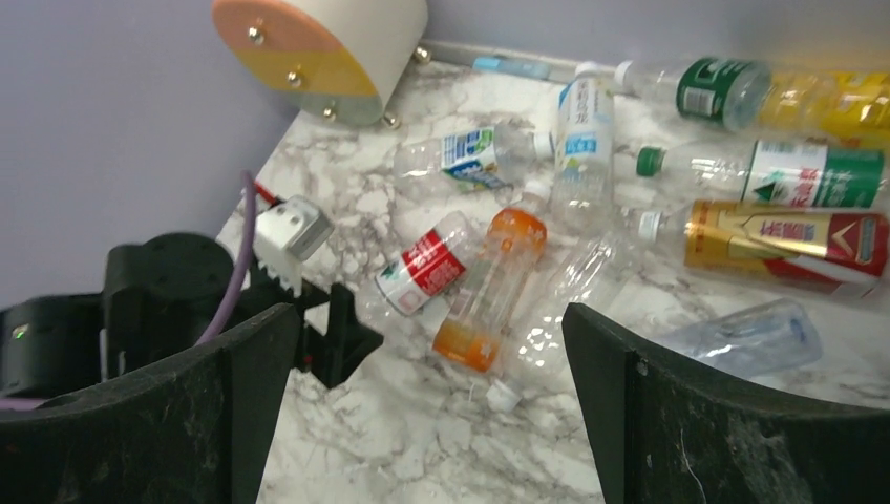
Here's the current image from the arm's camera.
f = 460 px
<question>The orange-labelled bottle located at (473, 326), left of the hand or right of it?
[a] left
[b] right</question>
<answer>b</answer>
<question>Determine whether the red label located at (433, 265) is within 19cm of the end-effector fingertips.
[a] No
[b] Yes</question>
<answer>a</answer>
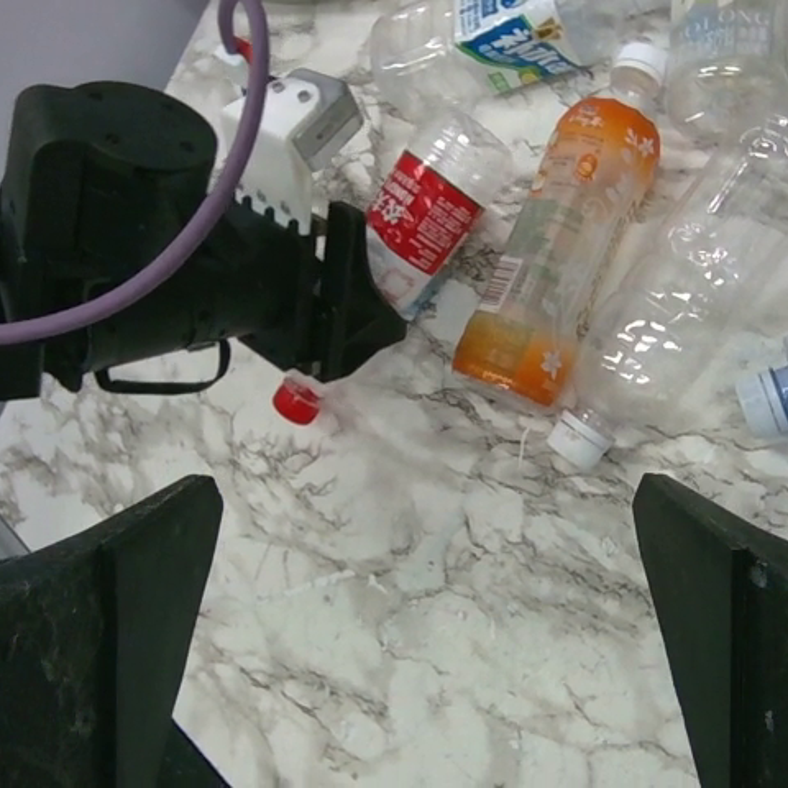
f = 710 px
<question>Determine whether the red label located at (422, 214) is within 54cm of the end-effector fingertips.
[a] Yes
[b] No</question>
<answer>a</answer>
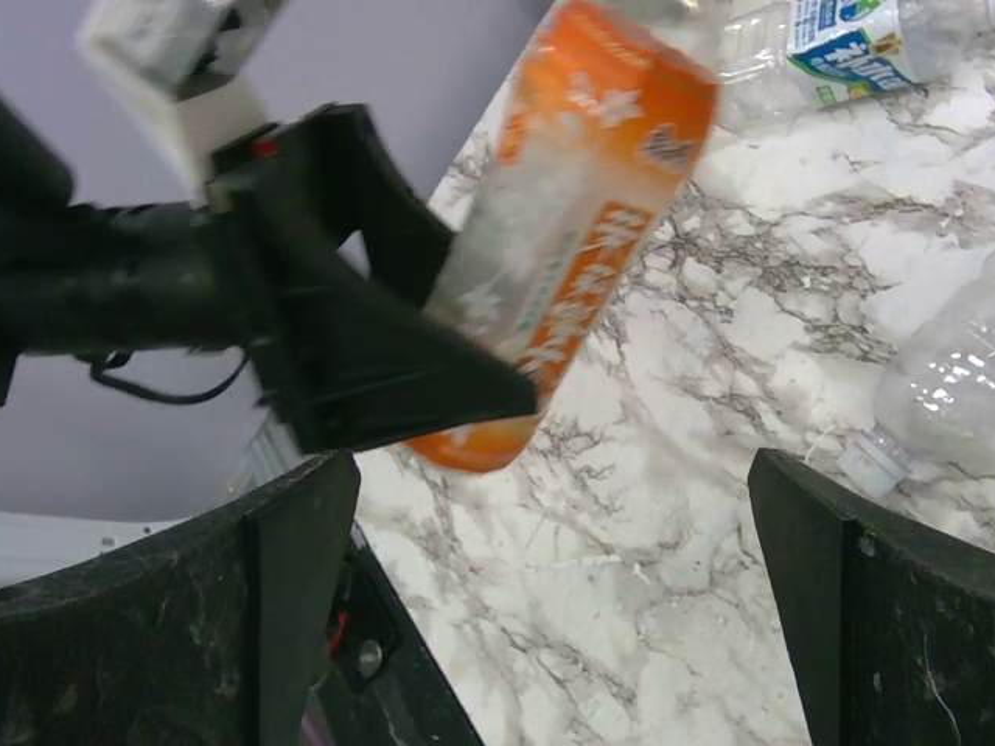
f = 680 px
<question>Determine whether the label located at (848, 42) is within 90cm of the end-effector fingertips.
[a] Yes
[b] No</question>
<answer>a</answer>
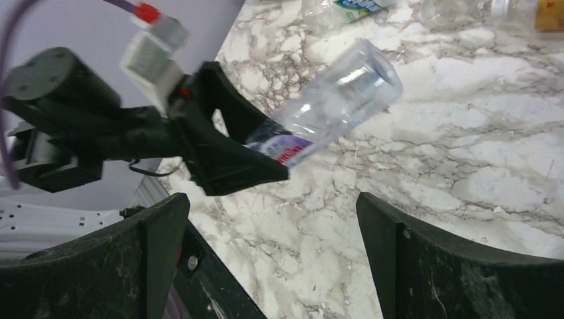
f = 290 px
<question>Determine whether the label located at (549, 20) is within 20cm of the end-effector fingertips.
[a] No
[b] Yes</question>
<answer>a</answer>
